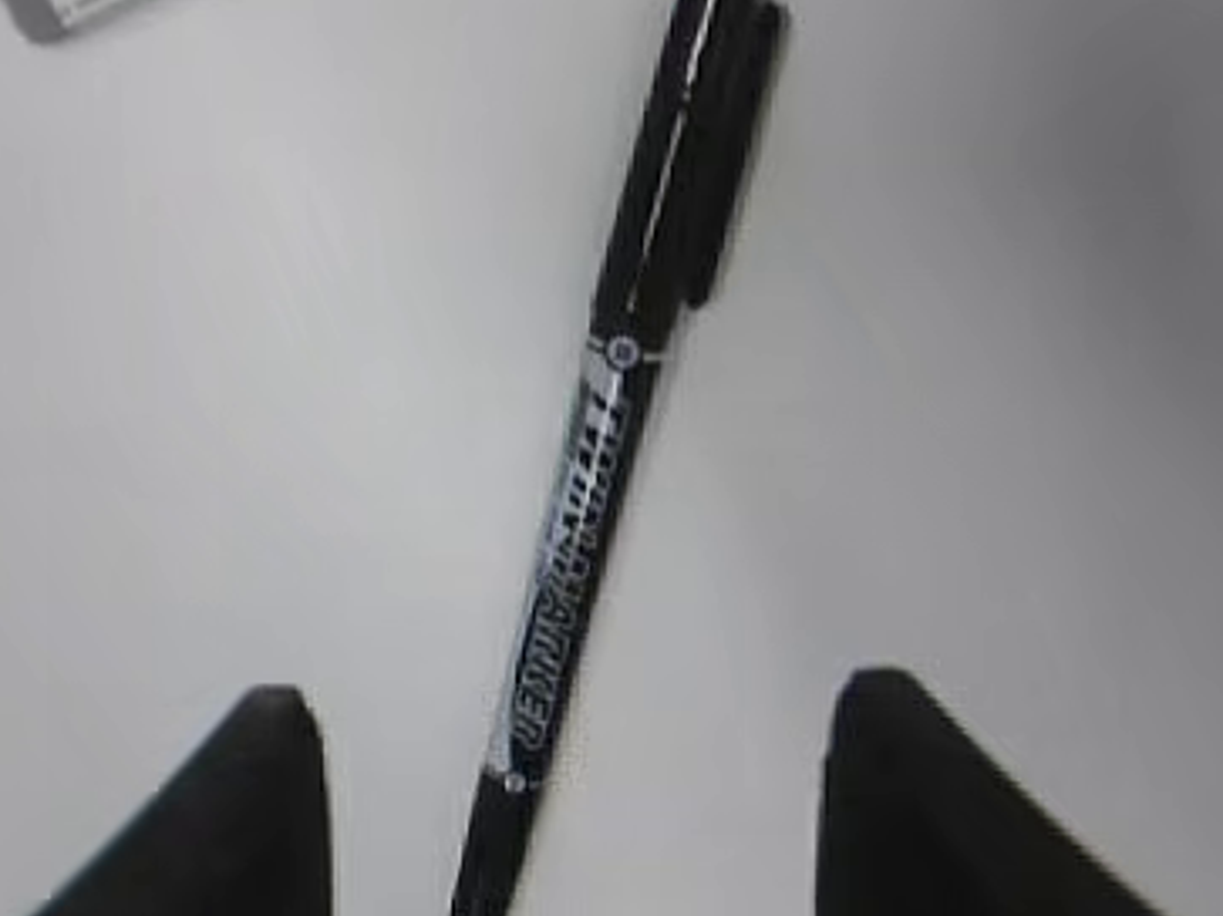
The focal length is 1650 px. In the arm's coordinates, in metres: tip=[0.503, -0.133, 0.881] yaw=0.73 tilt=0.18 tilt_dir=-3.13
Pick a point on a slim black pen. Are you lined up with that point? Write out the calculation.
Slim black pen: pixel (598, 436)
Spot straight below the gripper: (668, 414)
Offset right in the image ≈ -0.008 m
Offset up in the image ≈ 0.000 m
Image right, in the arm's axes = (cos(yaw), sin(yaw)) = (cos(0.73), sin(0.73)) = (0.745, 0.667)
Image up, in the arm's axes = (-sin(yaw), cos(yaw)) = (-0.667, 0.745)
Move = offset right × image right + offset up × image up = -0.008 × (0.745, 0.667) + 0.000 × (-0.667, 0.745) = (-0.006, -0.005) m
Target = tip + move = (0.503, -0.133) + (-0.006, -0.005) = (0.497, -0.138) m
Distance to move = √((-0.006)² + (-0.005)²) = 0.008 m
Lined up (within 0.02 m)? 0.008 < 0.02, so yes
